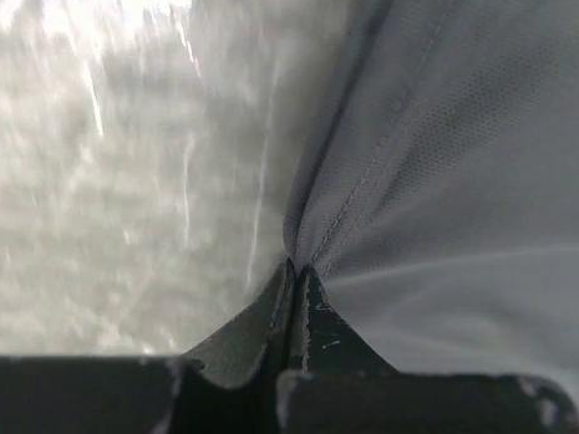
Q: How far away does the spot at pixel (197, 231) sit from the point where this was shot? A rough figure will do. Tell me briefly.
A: The depth is 17 cm.
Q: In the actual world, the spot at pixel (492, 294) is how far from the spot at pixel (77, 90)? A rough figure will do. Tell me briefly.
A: Close to 16 cm.
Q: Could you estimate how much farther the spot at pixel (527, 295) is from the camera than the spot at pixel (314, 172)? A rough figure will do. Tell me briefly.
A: 4 cm more distance.
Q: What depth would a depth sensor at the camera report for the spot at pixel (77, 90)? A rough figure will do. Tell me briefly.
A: It's about 13 cm away.
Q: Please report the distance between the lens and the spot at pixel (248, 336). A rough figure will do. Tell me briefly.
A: Looks like 9 cm.
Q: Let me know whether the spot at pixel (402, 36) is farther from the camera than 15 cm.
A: No
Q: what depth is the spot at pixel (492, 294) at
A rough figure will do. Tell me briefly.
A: It's 19 cm away.
